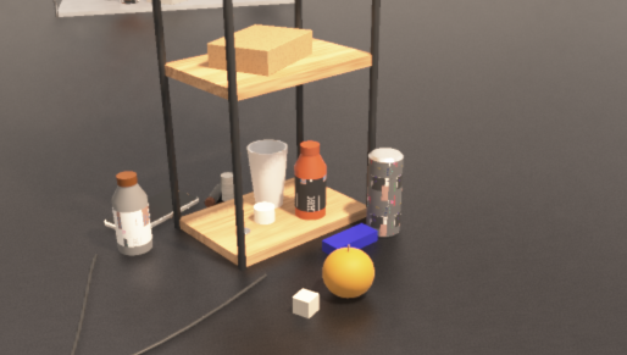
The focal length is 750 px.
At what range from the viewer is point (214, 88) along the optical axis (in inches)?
40.43

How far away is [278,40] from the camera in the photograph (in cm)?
108.6

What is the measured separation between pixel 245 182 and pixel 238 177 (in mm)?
353

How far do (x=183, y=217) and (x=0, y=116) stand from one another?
0.77m

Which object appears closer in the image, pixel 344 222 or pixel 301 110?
pixel 344 222

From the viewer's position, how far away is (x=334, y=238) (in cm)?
115.0

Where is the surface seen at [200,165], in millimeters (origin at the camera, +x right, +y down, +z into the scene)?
(-221, -24, 1467)

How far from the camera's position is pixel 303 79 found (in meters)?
1.07

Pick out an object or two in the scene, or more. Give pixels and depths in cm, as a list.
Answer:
- cube (305, 303): 97.7 cm
- block (351, 237): 115.3 cm
- box (262, 49): 104.2 cm

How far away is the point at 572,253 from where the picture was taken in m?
1.14

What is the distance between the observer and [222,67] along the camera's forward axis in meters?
1.08

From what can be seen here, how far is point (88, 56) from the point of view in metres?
2.24

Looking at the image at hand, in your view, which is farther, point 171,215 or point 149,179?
point 149,179

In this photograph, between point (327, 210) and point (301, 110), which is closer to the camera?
point (327, 210)

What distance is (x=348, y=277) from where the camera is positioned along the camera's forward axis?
39.07 inches

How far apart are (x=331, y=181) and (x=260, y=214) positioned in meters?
0.24

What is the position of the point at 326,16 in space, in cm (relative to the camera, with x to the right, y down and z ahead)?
(4.4, -57.1, 271.2)

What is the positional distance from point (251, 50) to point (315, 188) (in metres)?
0.25
